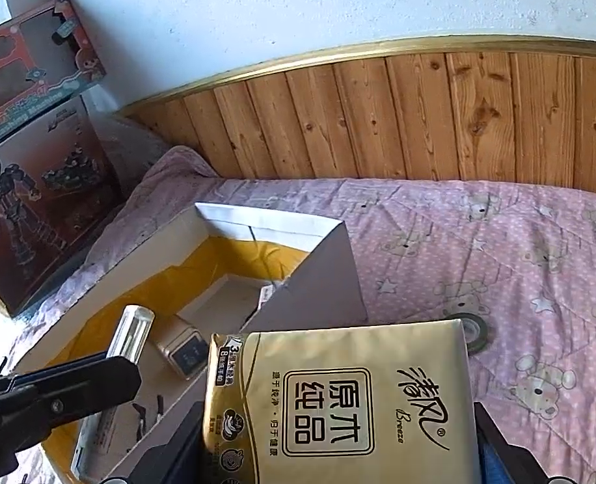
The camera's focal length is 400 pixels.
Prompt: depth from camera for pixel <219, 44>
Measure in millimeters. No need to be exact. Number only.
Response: 691

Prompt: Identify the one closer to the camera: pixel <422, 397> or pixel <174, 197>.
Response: pixel <422, 397>

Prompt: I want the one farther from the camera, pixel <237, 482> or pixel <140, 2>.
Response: pixel <140, 2>

